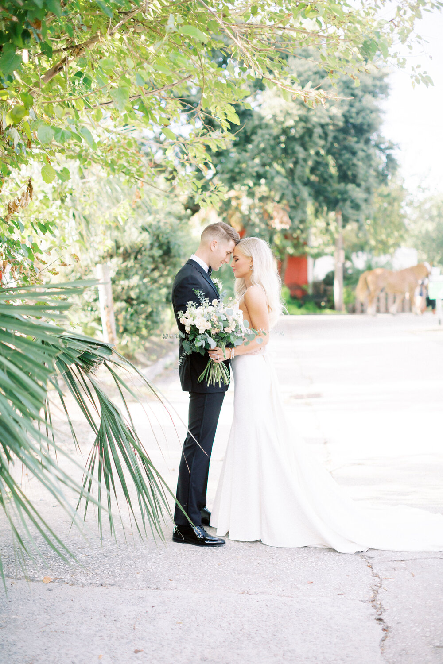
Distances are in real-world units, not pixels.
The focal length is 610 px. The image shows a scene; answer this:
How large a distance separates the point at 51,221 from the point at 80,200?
2.04m

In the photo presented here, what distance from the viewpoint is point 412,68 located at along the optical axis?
4.78 m

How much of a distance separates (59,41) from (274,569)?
383 centimetres

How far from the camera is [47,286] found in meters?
2.38

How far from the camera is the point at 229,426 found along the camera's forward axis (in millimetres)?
8344

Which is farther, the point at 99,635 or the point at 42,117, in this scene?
the point at 42,117

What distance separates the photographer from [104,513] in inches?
197

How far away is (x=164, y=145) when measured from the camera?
5789mm

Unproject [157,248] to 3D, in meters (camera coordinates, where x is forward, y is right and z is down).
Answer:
(13.33, -1.41, -1.83)

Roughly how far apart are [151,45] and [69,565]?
3461 millimetres

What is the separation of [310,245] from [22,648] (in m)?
32.8

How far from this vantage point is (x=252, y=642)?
3.02 metres

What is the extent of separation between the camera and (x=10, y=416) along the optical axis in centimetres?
201

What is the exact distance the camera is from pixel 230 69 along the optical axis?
13.1ft

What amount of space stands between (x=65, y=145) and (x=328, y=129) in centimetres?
1790

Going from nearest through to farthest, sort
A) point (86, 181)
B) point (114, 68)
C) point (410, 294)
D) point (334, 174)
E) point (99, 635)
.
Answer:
point (99, 635) → point (114, 68) → point (86, 181) → point (334, 174) → point (410, 294)

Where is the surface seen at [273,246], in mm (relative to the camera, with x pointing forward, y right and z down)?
(30141, 2566, -4204)

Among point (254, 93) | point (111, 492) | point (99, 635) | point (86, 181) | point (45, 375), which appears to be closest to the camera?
point (45, 375)

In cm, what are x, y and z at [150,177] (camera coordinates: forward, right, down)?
(606, -70, -154)

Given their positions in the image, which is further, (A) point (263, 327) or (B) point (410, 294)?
(B) point (410, 294)

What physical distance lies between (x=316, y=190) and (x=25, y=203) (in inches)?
764

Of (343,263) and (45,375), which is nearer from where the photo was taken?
(45,375)

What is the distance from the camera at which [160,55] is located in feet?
12.8
